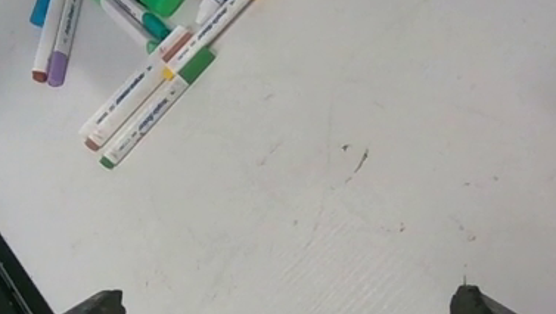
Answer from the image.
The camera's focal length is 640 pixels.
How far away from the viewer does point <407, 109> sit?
42.1 cm.
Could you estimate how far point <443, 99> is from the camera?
41.4 cm.
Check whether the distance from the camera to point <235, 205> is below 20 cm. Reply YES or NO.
NO.
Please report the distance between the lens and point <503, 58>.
40.9 cm.
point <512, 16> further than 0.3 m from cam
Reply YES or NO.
YES.
